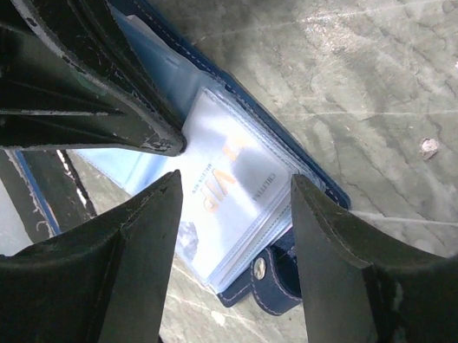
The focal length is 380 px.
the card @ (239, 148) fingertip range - 1.4 cm.
